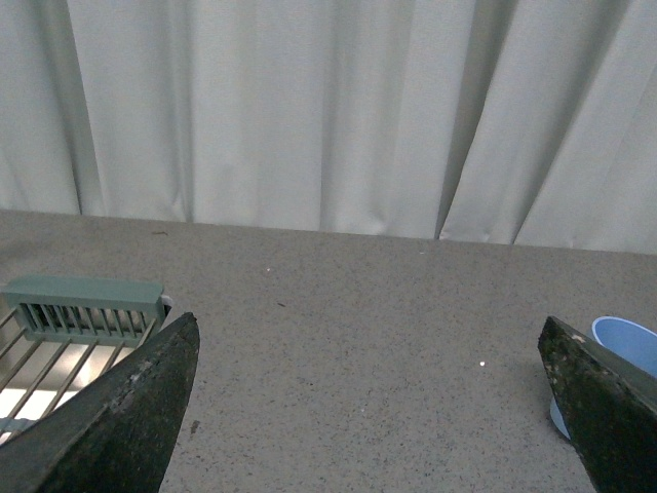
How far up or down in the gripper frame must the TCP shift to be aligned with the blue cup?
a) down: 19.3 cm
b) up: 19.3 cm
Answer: a) down: 19.3 cm
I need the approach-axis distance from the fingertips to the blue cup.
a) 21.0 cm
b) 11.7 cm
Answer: a) 21.0 cm
